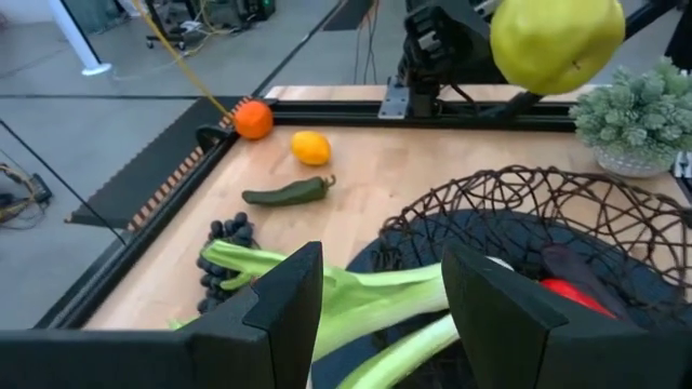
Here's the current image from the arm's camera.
Along the viewing direction, how far away is the spot at (633, 158)? -> 44 centimetres
What depth would a depth sensor at the camera report for the spot at (462, 45)? -> 30 centimetres
how much behind the spot at (271, 41) is the spot at (23, 43) -> 76 centimetres
Which sits further from the lens, the spot at (346, 307) or the spot at (347, 105)? -> the spot at (347, 105)
How far away from the viewer does the spot at (527, 81) sit? -> 22 centimetres
